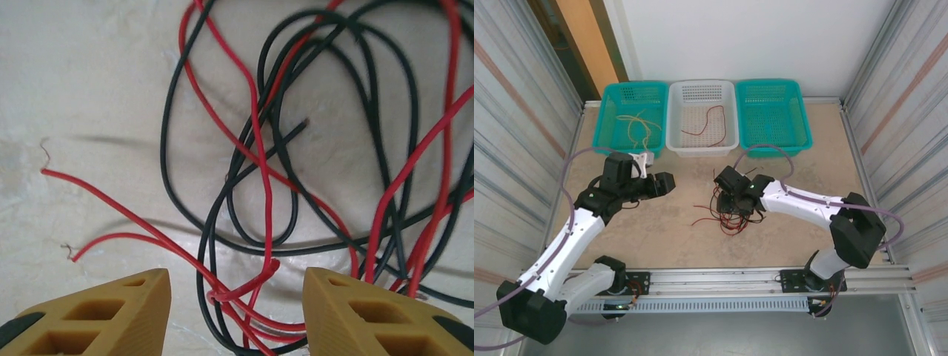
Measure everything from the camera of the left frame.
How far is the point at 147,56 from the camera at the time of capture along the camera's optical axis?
0.161 m

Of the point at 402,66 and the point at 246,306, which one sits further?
the point at 246,306

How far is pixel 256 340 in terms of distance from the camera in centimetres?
14.4

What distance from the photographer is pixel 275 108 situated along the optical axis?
0.142 m

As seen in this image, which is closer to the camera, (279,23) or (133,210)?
(279,23)

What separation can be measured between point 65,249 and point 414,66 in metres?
0.232

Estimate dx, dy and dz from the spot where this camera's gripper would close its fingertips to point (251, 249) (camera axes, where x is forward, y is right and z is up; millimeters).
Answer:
(68, 8, -7)

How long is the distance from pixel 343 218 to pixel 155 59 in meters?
0.132

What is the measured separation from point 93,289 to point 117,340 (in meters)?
0.024

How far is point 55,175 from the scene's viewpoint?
0.617 feet

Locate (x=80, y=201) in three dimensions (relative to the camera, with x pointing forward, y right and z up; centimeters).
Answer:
(19.0, -10.1, -1.6)

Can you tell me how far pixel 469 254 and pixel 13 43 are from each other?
0.922 ft

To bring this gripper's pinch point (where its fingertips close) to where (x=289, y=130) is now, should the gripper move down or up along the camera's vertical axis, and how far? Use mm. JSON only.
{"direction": "up", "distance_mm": 57}

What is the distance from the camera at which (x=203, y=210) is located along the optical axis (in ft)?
0.552

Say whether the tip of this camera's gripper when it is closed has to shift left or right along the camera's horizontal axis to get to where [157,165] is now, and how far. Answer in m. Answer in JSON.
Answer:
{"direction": "left", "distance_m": 0.046}

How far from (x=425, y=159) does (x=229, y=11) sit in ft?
0.389

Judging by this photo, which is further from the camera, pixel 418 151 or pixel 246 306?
pixel 246 306

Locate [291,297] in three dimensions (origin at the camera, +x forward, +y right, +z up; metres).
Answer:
(0.163, 0.032, -0.068)

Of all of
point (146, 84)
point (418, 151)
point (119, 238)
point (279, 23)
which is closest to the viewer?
point (418, 151)

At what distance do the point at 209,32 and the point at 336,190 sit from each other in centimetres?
10.3

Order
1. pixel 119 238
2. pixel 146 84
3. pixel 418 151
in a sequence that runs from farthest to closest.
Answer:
pixel 119 238 > pixel 146 84 > pixel 418 151

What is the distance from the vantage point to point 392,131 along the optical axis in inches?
5.36

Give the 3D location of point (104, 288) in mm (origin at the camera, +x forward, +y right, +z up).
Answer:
(76, -34, -30)

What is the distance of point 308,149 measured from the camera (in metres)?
0.147

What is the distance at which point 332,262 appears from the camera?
154 mm

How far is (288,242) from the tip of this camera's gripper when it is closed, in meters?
0.071

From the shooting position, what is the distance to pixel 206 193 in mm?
166
